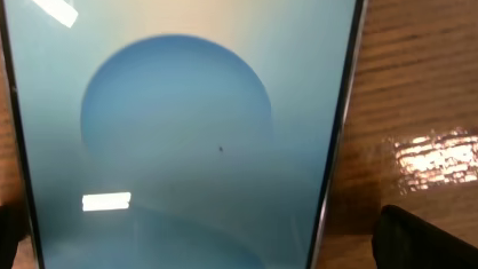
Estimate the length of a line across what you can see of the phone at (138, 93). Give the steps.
Actual size ≈ 7.7 cm
Edges: (10, 93), (348, 93)
Apparent size = 348 - 10 = 338 px
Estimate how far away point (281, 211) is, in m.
0.094
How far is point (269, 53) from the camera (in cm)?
8.0
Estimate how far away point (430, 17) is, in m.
0.080
